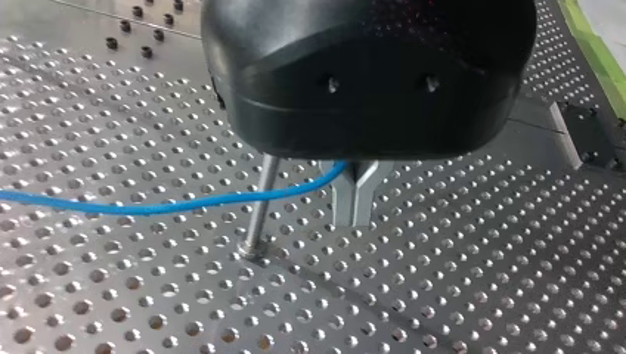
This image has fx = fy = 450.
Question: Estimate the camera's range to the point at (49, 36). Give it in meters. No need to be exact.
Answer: ~0.38 meters

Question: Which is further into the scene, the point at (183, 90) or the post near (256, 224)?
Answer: The point at (183, 90)

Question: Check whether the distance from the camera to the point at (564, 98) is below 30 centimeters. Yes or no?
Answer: No

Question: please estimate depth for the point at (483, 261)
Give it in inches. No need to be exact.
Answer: ~13 inches

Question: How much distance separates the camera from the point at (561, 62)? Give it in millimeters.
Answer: ~577 millimeters

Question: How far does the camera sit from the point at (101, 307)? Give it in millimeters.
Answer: ~245 millimeters

